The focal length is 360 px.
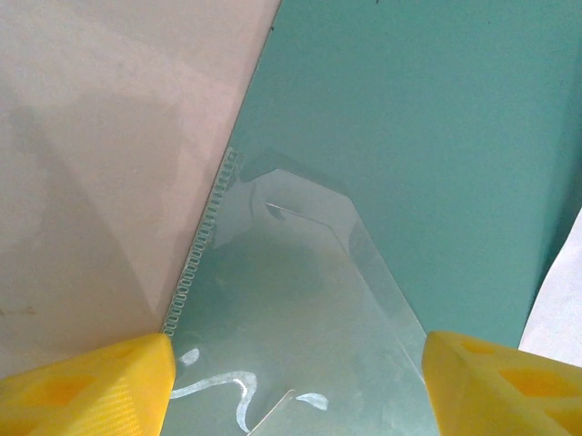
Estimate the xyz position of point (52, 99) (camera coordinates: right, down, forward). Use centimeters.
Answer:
(-5.0, -2.5, 7.4)

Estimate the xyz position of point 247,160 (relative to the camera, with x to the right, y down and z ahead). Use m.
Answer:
(-0.011, -0.015, 0.094)

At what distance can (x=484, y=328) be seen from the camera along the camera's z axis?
15.2cm

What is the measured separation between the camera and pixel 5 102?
7.1cm

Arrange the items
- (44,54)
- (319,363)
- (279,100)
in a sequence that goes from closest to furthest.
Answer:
(44,54) < (279,100) < (319,363)

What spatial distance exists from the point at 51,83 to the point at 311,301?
8.6cm

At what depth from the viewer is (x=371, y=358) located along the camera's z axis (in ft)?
0.413

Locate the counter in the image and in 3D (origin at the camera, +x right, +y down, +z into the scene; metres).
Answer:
[91, 136], at (-0.044, -0.018, 0.078)

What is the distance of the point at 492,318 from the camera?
15.3 centimetres

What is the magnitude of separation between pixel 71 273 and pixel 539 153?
0.171 metres

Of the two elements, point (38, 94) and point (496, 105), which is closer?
point (38, 94)

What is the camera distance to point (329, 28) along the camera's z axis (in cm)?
9.7

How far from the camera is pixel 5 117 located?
0.071 meters

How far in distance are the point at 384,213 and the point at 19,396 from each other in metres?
0.101

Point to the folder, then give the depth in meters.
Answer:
(437, 118), 0.120 meters

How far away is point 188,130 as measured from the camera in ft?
0.284

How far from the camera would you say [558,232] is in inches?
6.31

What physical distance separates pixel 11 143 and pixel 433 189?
0.390 feet

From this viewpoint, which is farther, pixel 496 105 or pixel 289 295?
pixel 496 105
